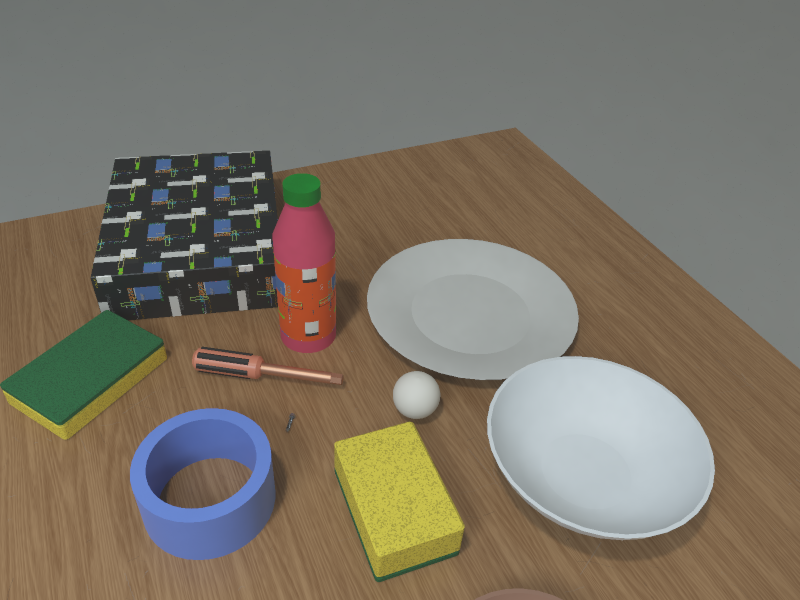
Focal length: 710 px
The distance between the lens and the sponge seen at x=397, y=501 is 49.6cm.
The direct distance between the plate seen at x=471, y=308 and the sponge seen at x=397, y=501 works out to 25.7cm.
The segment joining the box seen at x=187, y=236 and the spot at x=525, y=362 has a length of 34.2cm.
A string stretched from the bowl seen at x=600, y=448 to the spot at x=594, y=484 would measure 3.7cm.
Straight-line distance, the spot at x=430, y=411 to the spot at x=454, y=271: 20.5cm.
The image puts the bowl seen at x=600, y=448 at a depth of 58.2cm.
